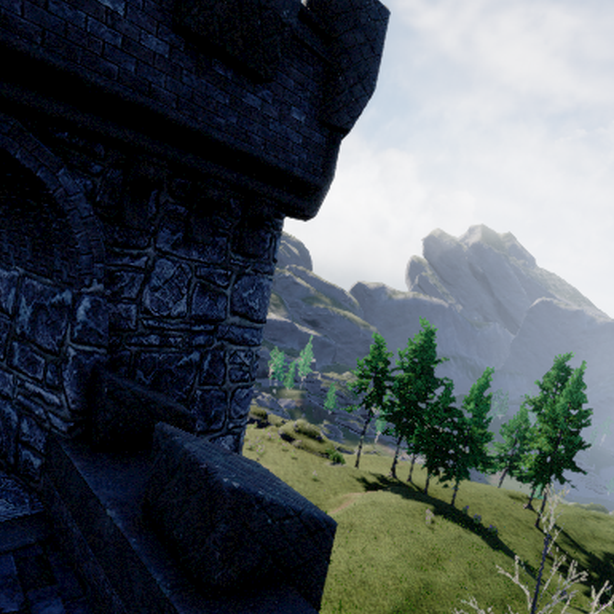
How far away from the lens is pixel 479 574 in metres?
25.2

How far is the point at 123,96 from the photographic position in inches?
218

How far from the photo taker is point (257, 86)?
701cm

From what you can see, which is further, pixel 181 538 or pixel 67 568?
pixel 67 568

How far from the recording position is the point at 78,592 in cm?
487

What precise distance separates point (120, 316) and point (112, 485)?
7.37 ft

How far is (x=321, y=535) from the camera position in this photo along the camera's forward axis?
13.7 ft

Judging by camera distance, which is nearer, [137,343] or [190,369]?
[137,343]

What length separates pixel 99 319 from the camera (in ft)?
20.0

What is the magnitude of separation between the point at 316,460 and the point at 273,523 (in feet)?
134

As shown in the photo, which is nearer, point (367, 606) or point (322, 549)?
point (322, 549)

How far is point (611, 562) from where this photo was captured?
1384 inches

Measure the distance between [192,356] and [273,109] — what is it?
3.64 metres

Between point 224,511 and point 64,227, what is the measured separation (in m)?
3.90

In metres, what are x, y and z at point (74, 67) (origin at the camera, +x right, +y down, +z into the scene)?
(-2.17, -2.19, 5.11)

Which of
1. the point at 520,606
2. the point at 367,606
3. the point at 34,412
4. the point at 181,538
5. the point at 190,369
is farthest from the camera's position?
the point at 520,606

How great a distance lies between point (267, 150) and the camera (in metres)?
7.34

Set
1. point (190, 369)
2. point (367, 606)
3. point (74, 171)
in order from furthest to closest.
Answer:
point (367, 606)
point (190, 369)
point (74, 171)

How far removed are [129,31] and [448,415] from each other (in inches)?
1391

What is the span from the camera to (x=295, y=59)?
7471 millimetres

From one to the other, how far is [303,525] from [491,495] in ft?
152

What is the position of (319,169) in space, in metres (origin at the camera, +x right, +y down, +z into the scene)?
(0.21, -2.10, 8.32)

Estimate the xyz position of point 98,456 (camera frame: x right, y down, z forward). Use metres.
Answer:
(-2.37, 1.73, 5.70)
